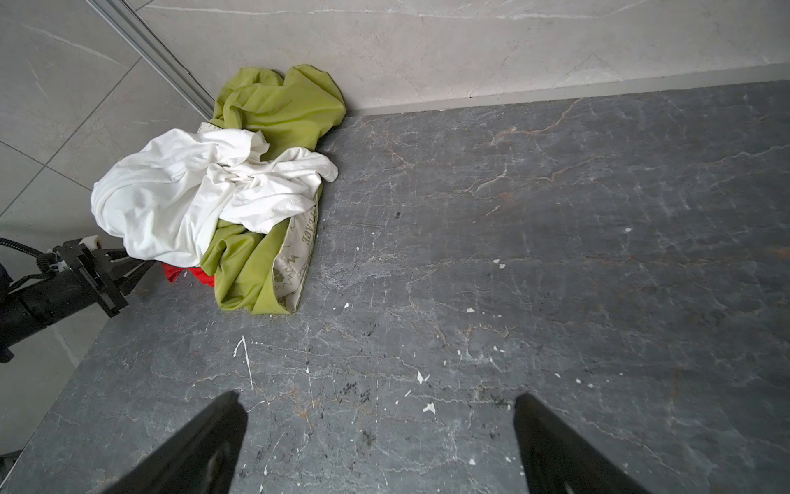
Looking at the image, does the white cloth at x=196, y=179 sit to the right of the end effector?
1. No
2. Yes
1.

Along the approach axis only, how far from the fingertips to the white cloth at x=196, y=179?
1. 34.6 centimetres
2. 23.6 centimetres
1.

